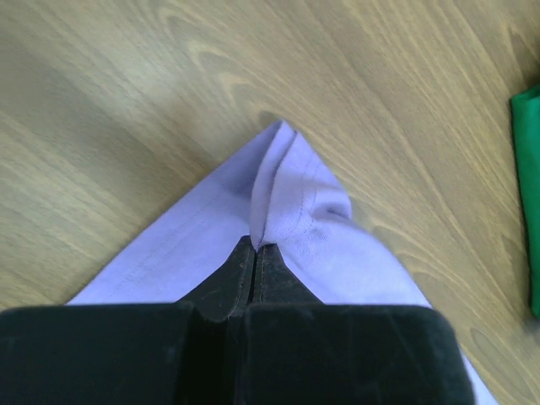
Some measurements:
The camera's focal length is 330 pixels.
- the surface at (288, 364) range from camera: 31 mm
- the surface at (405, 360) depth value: 31 mm
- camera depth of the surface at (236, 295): 82 mm
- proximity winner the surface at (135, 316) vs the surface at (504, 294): the surface at (135, 316)
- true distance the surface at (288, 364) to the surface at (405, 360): 11 mm
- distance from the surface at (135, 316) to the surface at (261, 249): 91 mm
